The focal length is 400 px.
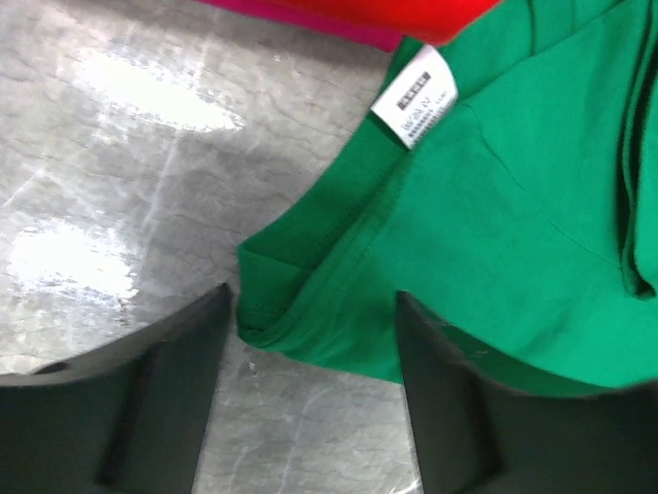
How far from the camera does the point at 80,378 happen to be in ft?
0.219

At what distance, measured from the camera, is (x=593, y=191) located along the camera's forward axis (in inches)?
7.49

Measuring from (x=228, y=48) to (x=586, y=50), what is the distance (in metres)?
0.151

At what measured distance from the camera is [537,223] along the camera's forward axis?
0.184 meters

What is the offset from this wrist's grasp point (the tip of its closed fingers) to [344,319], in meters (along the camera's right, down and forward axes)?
(0.013, 0.010, 0.009)

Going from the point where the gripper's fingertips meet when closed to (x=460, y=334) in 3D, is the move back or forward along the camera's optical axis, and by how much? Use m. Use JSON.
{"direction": "back", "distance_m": 0.051}

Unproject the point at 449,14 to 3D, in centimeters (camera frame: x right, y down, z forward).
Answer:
(3.4, -6.6, 11.2)

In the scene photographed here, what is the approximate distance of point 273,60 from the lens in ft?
0.463

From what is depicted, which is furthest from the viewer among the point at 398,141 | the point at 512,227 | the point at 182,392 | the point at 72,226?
the point at 512,227

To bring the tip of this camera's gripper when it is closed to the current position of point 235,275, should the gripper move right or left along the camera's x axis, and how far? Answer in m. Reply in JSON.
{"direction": "left", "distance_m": 0.029}

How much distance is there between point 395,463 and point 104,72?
203mm

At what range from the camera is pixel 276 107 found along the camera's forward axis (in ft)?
0.474

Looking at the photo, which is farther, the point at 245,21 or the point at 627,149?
the point at 627,149

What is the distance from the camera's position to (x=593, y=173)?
188 mm

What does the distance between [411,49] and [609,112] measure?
4.08 inches

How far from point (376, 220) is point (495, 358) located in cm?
8.1

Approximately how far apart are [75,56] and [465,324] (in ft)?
0.587

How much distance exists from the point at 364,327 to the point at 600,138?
141 mm

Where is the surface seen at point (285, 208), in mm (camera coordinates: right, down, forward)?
(-16, -16, 153)

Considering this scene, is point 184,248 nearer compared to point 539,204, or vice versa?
point 184,248

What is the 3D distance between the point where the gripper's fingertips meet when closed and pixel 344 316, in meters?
0.018

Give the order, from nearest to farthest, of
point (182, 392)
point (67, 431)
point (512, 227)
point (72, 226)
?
point (67, 431), point (182, 392), point (72, 226), point (512, 227)

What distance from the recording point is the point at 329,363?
0.163 meters

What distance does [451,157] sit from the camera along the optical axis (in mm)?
166

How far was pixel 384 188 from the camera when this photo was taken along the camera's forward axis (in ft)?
0.508

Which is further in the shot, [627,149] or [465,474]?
[627,149]

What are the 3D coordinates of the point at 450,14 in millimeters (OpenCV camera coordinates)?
(35, -66, 112)
